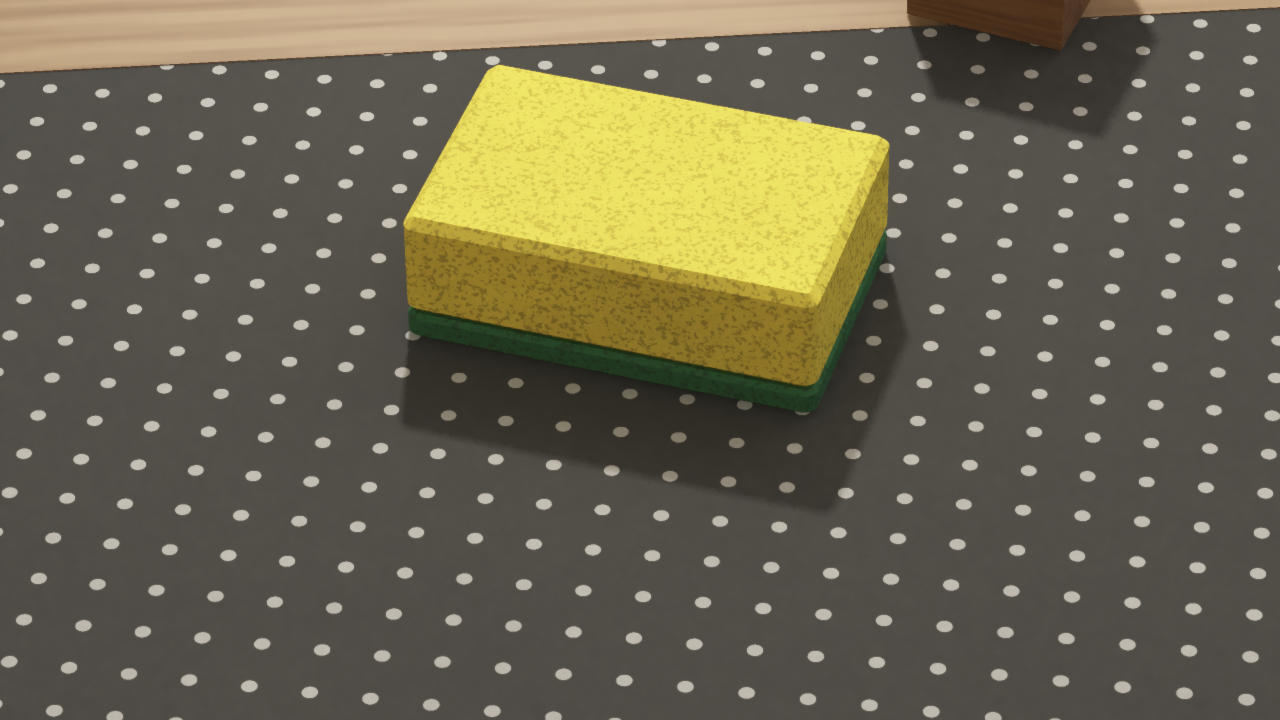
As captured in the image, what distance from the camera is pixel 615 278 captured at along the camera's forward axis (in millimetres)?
992

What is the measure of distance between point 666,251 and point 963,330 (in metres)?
0.067

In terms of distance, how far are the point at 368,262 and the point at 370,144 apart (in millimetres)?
39

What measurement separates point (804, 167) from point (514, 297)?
0.064 m

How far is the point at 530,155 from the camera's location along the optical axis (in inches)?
39.97

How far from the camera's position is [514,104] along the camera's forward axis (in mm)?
1028

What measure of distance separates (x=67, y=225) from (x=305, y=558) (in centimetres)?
11.5

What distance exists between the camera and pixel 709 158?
101.4cm

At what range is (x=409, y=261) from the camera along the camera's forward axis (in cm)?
100.6

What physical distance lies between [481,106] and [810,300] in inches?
3.49

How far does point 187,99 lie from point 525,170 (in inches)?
3.98

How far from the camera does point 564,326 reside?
100.4 centimetres

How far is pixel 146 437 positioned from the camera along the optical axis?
39.25 inches

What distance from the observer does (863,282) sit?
102.2cm

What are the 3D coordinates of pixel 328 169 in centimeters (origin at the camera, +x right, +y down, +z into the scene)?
(-6.5, -4.0, 106.0)

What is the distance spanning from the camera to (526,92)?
103.1cm

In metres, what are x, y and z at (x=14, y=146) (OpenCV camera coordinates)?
(-0.131, -0.045, 1.067)

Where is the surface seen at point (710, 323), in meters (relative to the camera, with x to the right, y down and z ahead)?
(0.014, -0.007, 0.992)
